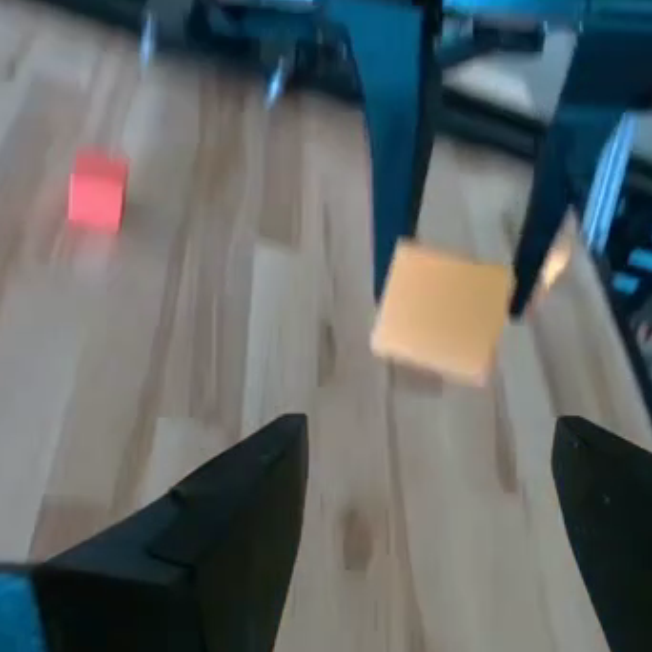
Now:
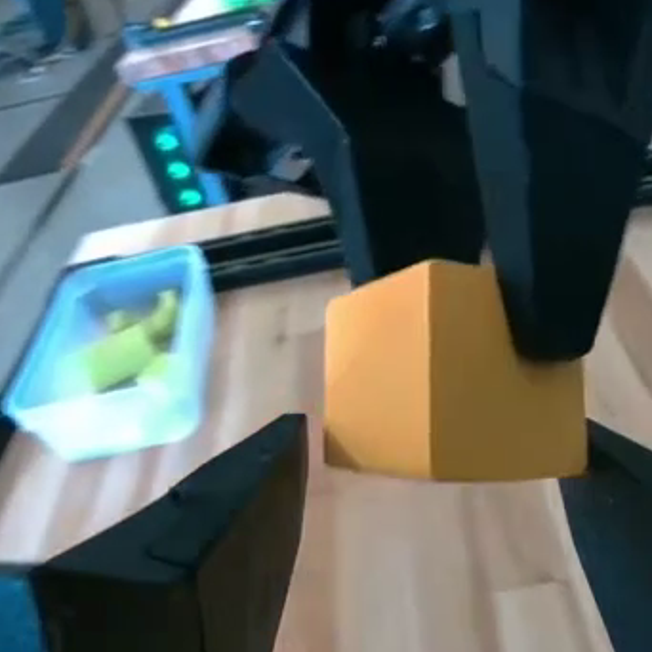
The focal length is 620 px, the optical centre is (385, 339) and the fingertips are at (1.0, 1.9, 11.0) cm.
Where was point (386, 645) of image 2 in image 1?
[14, 437]
